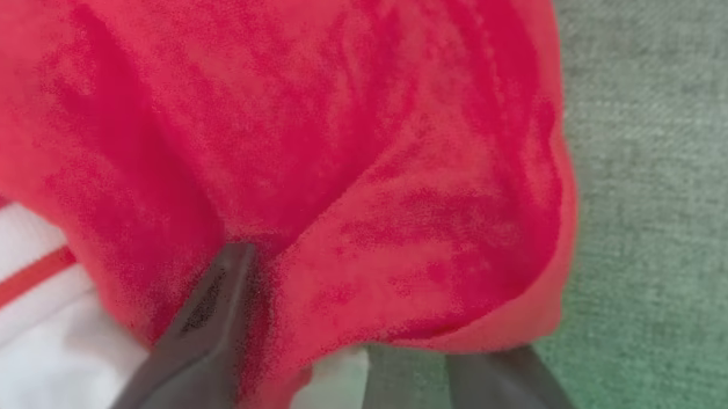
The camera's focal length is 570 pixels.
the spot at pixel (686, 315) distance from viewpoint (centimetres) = 8.8
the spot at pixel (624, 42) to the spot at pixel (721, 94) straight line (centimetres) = 1.6
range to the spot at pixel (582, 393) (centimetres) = 9.3
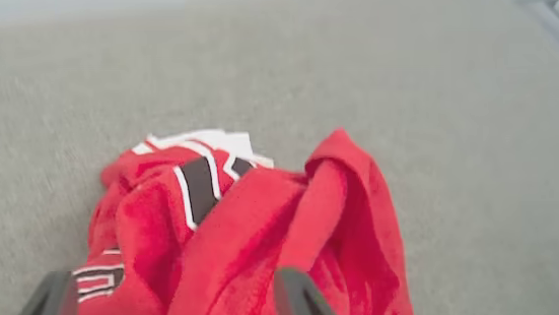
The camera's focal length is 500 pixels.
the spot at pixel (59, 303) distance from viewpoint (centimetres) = 8.4
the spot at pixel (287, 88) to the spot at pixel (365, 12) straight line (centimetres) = 16.4
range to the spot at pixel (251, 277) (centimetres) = 16.5
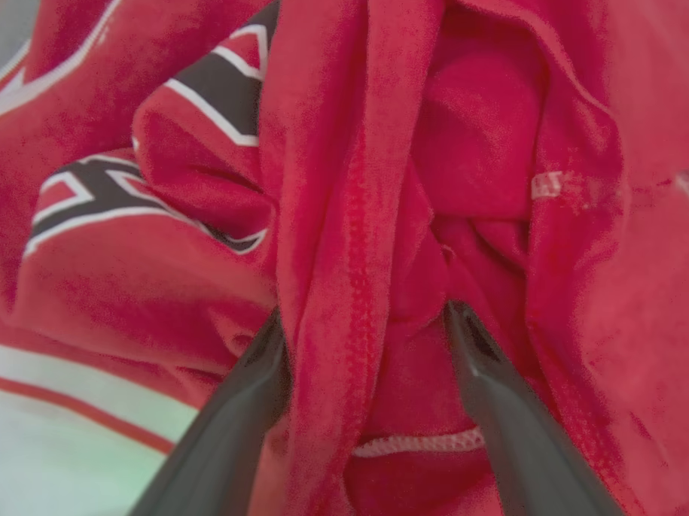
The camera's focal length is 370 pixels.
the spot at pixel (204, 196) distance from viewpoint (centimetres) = 10.1
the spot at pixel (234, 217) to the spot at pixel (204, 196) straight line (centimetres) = 1.0
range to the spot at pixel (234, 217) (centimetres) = 10.0
